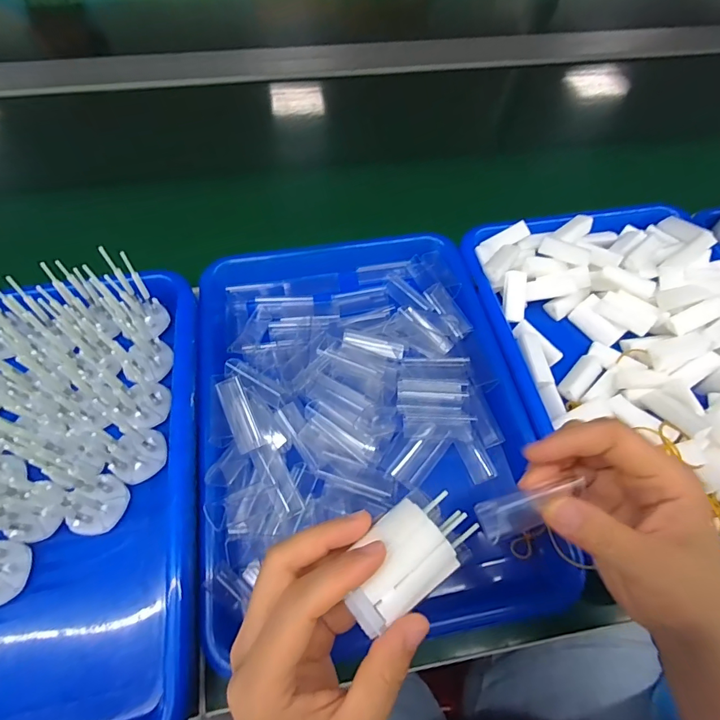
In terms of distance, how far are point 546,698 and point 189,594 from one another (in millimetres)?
363

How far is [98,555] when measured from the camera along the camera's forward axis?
0.28 m

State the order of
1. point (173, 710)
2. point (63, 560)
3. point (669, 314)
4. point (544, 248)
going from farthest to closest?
point (544, 248)
point (669, 314)
point (63, 560)
point (173, 710)

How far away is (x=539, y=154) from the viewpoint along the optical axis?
4.893 feet

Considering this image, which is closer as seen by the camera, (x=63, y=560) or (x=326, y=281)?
(x=63, y=560)

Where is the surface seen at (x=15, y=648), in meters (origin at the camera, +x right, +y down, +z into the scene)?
(-0.208, 0.174, 0.255)

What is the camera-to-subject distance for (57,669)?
252 mm

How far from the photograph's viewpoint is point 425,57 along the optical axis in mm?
1093

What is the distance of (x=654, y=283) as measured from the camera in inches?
14.60

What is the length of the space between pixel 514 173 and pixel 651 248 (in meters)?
1.25

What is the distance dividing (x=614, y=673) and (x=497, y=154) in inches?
56.83

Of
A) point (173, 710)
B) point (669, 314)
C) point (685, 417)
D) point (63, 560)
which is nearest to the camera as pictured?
point (173, 710)

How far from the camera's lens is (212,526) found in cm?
28.6

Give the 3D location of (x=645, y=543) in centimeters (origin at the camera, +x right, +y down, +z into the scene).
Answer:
(12.9, 8.3, 19.1)

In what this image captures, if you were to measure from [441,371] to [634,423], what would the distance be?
0.482 ft

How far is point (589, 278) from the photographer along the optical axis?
38.5 centimetres

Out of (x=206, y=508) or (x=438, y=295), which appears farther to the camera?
(x=438, y=295)

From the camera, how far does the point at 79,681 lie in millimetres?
248

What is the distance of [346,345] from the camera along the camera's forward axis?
35.5 cm

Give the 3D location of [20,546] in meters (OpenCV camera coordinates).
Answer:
(-0.222, 0.122, 0.276)

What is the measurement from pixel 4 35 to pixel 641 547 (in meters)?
1.88

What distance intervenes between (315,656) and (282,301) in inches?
10.98
